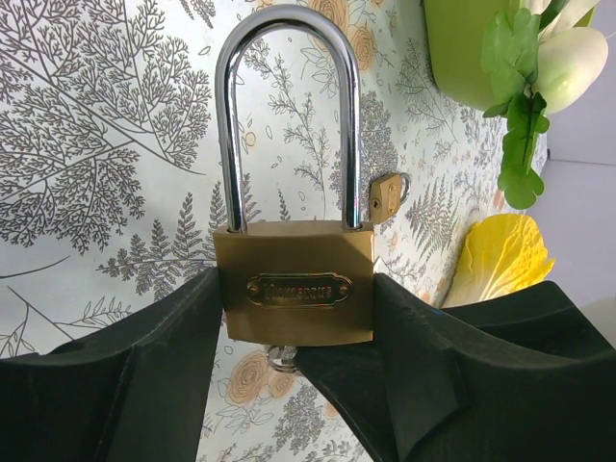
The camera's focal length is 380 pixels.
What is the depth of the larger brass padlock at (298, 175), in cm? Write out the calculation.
True size ~ 4.6 cm
Edges: (224, 175), (359, 175)
Size in pixels = 359 - 224 = 135 px
Depth = focal length * true size / size in pixels = 380 * 4.6 / 135 = 12.9 cm
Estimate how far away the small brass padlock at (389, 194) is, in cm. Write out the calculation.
True size ~ 3.8 cm
Edges: (389, 173), (389, 218)
Size in pixels = 218 - 173 = 45 px
Depth = focal length * true size / size in pixels = 380 * 3.8 / 45 = 32.1 cm
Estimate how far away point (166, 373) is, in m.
0.09
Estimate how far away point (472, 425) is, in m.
0.06
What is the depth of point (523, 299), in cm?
17.5
